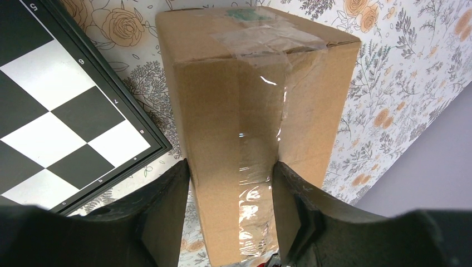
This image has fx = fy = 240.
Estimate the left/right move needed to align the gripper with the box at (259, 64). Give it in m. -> right 0.012
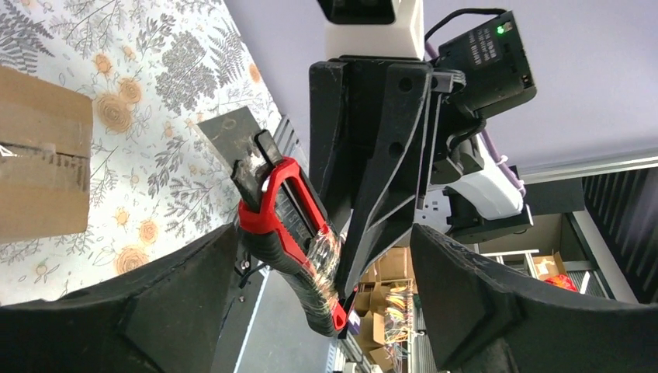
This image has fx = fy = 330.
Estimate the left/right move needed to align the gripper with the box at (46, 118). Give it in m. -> left 0.169
